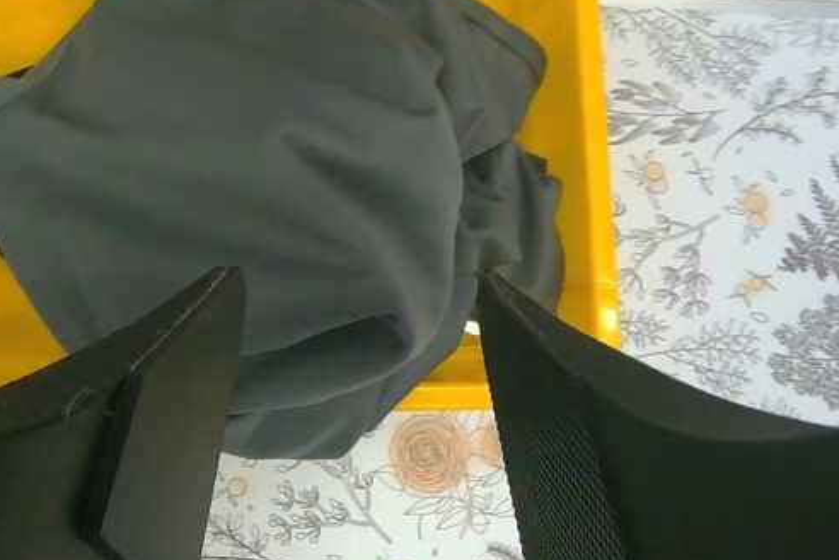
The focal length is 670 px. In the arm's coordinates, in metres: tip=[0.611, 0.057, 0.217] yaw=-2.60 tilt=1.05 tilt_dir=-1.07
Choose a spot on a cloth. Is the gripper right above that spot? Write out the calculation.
Cloth: at (285, 105)
Where the gripper would land: (346, 293)
Offset right in the image ~ -0.020 m
Offset up in the image ~ 0.063 m
Image right, in the arm's axes = (cos(yaw), sin(yaw)) = (cos(-2.60), sin(-2.60)) = (-0.857, -0.516)
Image up, in the arm's axes = (-sin(yaw), cos(yaw)) = (0.516, -0.857)
Move = offset right * image right + offset up * image up = -0.020 * (-0.857, -0.516) + 0.063 * (0.516, -0.857) = (0.050, -0.044) m
Target = tip + move = (0.611, 0.057) + (0.050, -0.044) = (0.661, 0.013) m
Length of the move = sqrt(0.050**2 + (-0.044)**2) = 0.067 m
Lined up (within 0.02 m)? 0.067 >= 0.02, so no
